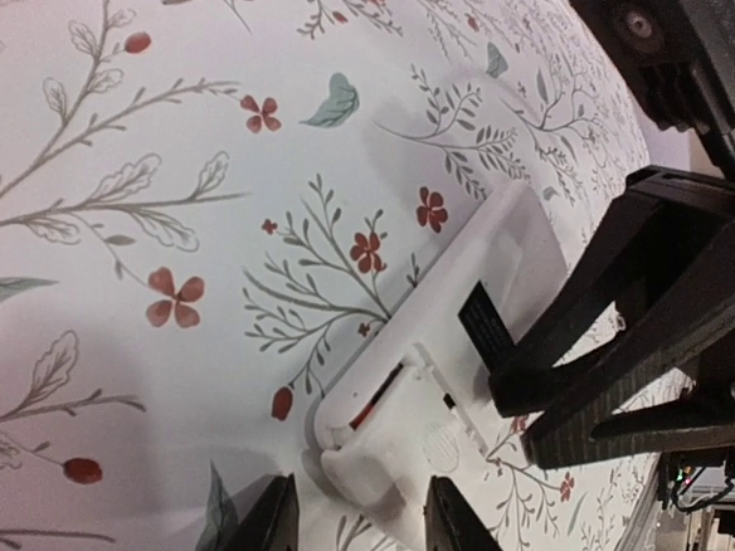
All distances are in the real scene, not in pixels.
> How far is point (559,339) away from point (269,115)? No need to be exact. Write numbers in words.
ten centimetres
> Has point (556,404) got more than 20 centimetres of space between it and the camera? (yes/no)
no
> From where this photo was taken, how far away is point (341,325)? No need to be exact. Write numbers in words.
twelve centimetres
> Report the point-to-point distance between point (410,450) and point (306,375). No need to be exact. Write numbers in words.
three centimetres
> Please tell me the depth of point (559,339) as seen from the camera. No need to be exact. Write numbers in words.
eleven centimetres
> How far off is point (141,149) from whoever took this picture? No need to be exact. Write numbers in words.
nine centimetres
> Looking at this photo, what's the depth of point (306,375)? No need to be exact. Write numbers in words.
eleven centimetres
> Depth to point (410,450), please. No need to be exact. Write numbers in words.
ten centimetres
